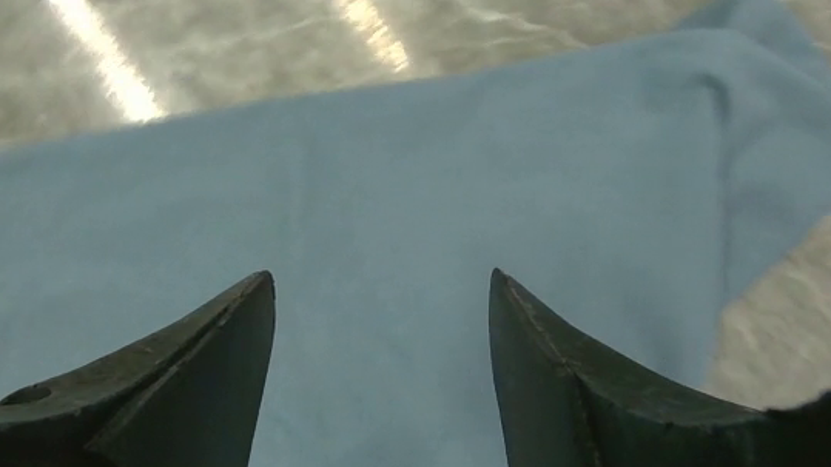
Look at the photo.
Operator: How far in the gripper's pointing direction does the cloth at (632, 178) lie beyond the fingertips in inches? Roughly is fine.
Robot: 5 inches
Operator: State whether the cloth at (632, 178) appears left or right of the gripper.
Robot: Right
